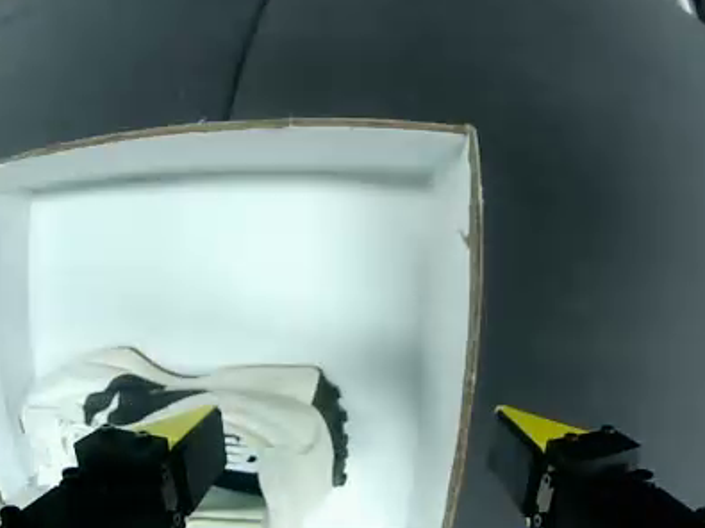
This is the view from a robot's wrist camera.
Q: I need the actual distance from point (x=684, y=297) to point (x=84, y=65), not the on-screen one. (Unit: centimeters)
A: ~63.4 cm
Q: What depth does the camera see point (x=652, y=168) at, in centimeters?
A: ~25.9 cm
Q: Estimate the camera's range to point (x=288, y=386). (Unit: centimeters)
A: ~23.5 cm
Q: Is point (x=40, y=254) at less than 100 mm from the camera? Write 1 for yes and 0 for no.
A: 0
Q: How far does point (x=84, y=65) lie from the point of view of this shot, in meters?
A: ~0.270 m
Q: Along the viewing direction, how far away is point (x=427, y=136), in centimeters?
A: ~16.6 cm
